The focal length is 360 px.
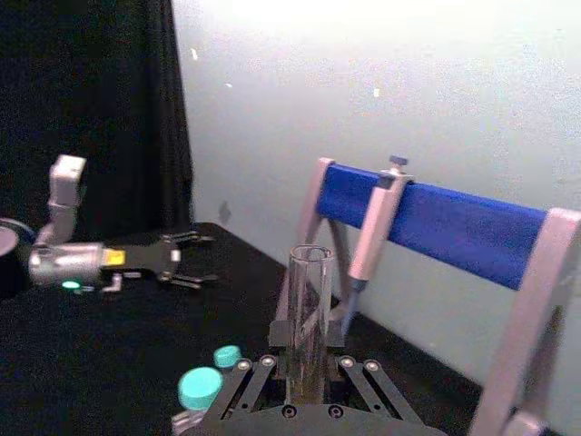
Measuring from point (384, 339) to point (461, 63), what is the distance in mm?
396

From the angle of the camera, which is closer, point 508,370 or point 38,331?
point 508,370

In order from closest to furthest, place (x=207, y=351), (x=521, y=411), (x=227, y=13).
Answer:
1. (x=521, y=411)
2. (x=207, y=351)
3. (x=227, y=13)

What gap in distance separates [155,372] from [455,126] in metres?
0.50

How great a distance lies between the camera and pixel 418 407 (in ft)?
1.40

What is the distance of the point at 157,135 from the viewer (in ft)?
3.47

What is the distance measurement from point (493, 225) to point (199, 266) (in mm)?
600

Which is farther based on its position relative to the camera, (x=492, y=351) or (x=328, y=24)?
(x=328, y=24)

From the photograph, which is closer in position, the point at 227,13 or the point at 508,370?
the point at 508,370

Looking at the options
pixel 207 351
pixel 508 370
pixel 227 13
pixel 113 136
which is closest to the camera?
pixel 508 370

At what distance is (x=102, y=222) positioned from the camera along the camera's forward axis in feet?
3.39

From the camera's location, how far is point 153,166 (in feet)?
3.52

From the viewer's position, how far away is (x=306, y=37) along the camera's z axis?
2.001 feet

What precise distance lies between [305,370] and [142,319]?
0.51m

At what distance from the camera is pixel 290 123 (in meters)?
0.69

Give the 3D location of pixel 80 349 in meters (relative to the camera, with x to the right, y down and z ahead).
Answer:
(-0.298, 0.188, 0.508)

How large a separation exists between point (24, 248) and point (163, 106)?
68.6 cm

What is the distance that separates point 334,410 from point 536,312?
0.25 meters

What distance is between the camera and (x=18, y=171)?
2.903ft

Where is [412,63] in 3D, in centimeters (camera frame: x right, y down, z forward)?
(16.3, -20.3, 46.5)

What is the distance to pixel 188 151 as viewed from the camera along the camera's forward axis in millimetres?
1085

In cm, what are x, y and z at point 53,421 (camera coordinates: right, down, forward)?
(-26.2, 22.6, 39.5)

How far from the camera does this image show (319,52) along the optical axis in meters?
0.59
